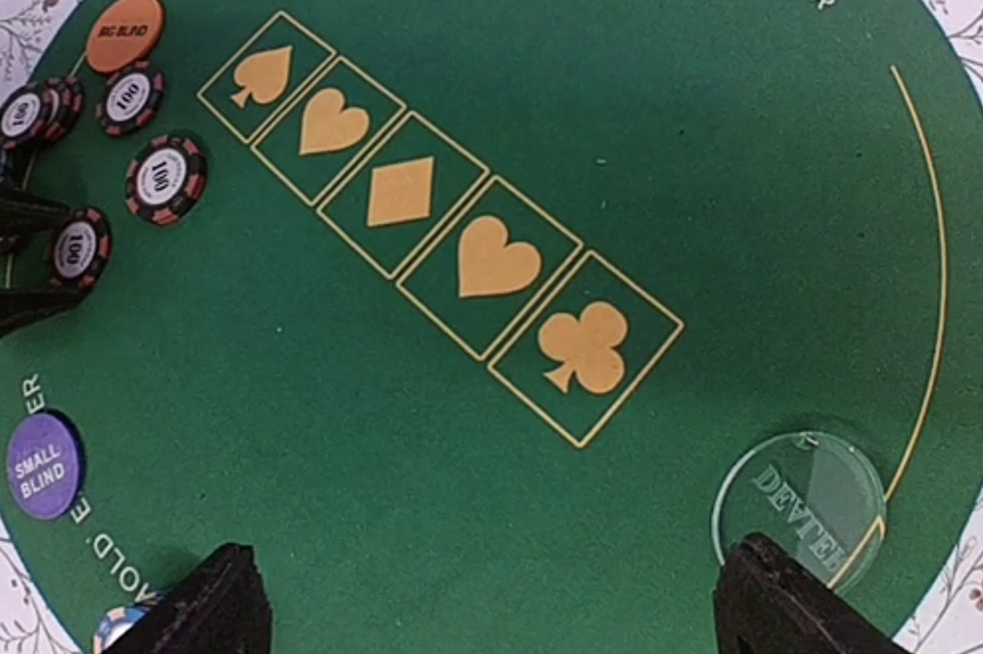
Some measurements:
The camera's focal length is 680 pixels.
[request] Getting the card seen at (595, 337) to the orange BIG BLIND button seen at (129, 28) means moving it which way on screen, right or left?
[reply] Left.
[request] With the card seen at (595, 337) as the goal, is the required motion of the purple button seen at (46, 456) to the left or to the right in the image?
[reply] Right.
[request] Going by the picture alone, is the orange BIG BLIND button seen at (129, 28) up or down from the purple button seen at (46, 456)? One word.
[reply] Up.
[request] In the image, going from the orange BIG BLIND button seen at (129, 28) to the card seen at (595, 337), is the direction up or down?
[reply] Down.
